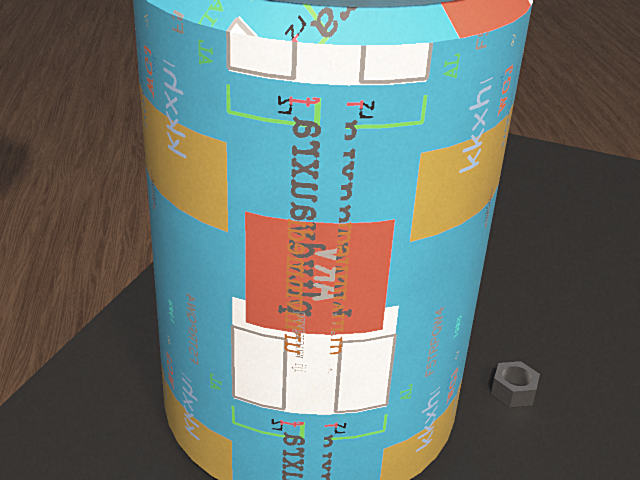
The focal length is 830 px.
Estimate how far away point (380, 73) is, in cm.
14.8
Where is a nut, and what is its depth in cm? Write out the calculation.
Position in the image: (517, 377)
Opposite edges: (494, 379), (536, 388)
Span in pixels = sqrt((536 - 494)**2 + (388 - 379)**2) = 43 px
Physical span ~ 1.3 cm
Depth = focal length * physical span / span in pixels = 830 * 1.3 / 43 = 25.1 cm
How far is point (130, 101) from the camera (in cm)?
158.8
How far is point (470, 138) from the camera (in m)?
0.166
